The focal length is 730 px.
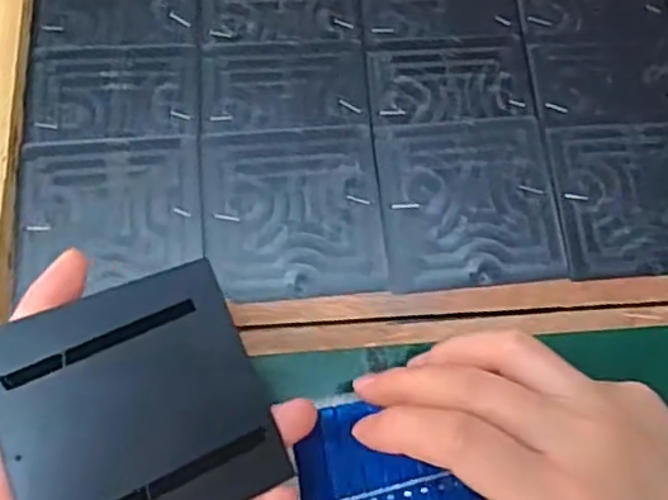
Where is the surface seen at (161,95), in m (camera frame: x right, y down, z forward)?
(-0.082, -0.074, 0.337)

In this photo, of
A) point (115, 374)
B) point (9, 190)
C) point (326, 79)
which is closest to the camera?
point (115, 374)

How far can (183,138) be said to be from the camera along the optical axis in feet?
1.089

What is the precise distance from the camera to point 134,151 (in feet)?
1.078

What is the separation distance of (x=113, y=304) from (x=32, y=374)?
0.033 m

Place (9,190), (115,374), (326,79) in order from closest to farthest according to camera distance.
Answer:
1. (115,374)
2. (9,190)
3. (326,79)

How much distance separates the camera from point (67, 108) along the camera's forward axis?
1.091ft

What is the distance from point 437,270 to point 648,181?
0.111m

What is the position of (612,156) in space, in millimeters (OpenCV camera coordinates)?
(132, -46, 342)

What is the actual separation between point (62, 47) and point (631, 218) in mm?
281

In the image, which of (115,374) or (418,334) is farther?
(418,334)

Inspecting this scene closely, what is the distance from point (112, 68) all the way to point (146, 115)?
31 mm

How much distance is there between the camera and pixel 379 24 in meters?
0.356

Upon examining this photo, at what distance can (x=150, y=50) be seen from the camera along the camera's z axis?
1.127ft

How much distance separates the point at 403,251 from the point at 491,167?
2.30 inches

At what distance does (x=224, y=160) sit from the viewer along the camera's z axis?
331mm

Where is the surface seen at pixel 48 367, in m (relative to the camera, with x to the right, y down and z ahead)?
(-0.089, 0.036, 0.231)

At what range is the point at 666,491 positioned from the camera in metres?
0.255

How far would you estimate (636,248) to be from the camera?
1.085 feet

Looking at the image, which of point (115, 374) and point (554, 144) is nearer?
point (115, 374)

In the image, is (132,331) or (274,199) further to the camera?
(274,199)

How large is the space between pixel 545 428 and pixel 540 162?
0.442 ft

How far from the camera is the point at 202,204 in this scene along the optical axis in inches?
12.78
